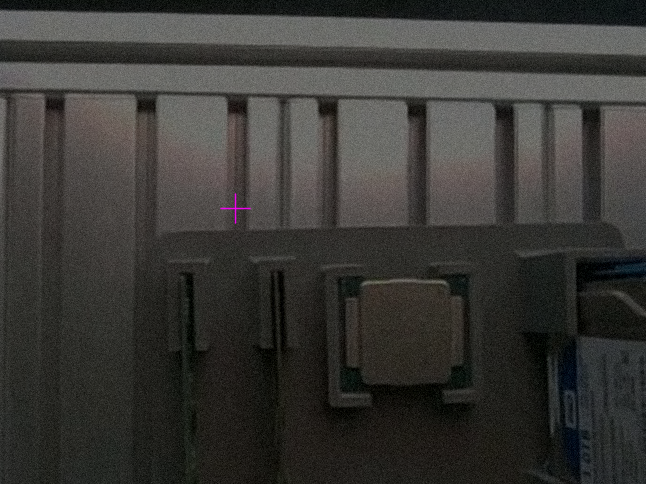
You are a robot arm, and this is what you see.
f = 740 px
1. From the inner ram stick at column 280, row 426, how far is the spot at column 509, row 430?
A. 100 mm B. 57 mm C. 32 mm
A
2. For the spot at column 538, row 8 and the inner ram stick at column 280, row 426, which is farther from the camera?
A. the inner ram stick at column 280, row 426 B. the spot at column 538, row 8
B
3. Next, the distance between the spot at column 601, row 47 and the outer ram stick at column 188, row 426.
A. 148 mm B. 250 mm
B
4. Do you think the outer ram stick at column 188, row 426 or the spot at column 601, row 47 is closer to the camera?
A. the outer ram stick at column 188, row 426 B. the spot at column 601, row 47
A
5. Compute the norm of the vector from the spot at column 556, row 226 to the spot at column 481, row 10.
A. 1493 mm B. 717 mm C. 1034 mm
C
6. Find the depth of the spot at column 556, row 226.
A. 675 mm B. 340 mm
B
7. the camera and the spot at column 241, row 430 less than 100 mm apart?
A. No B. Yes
A
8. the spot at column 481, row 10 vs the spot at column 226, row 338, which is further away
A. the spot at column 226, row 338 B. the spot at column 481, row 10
B
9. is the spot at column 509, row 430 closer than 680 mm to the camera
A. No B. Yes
B
